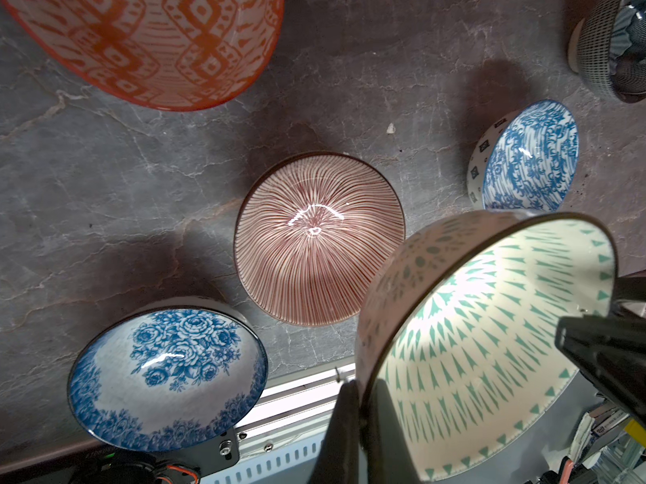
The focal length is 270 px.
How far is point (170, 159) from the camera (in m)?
0.192
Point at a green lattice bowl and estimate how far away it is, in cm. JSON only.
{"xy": [472, 293], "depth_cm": 15.2}
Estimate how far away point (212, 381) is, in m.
0.239
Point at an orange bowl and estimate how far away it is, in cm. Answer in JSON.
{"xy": [170, 54], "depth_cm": 16.5}
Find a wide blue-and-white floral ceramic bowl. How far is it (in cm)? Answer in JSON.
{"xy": [168, 378], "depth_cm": 22.7}
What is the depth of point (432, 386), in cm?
14.3
